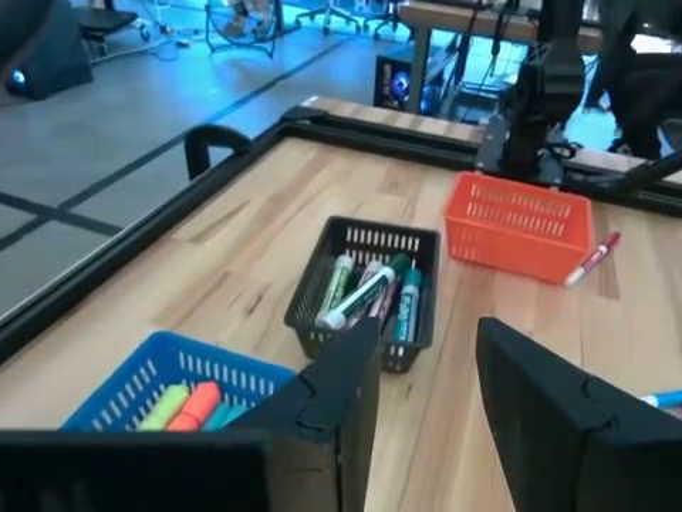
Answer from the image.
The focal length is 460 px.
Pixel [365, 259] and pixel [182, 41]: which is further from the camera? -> pixel [182, 41]
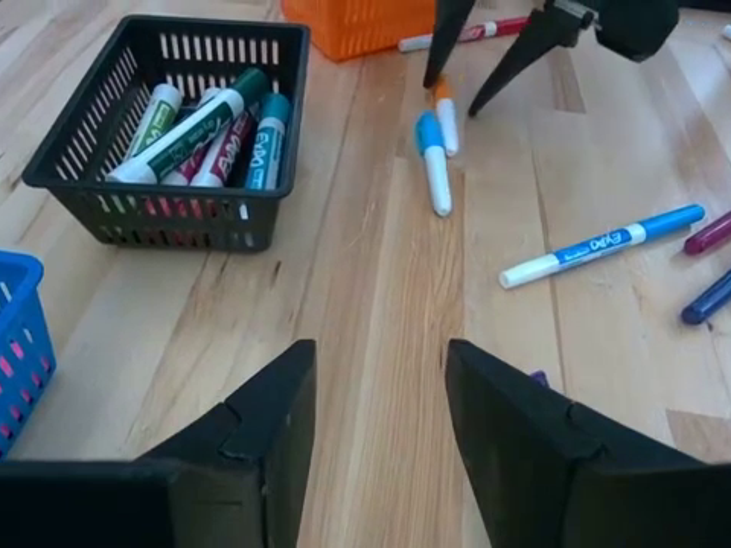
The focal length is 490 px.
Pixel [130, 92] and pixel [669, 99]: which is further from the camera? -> pixel [669, 99]
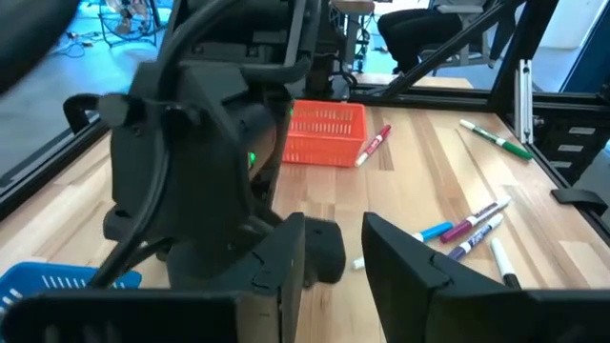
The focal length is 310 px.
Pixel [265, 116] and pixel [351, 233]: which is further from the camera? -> pixel [351, 233]
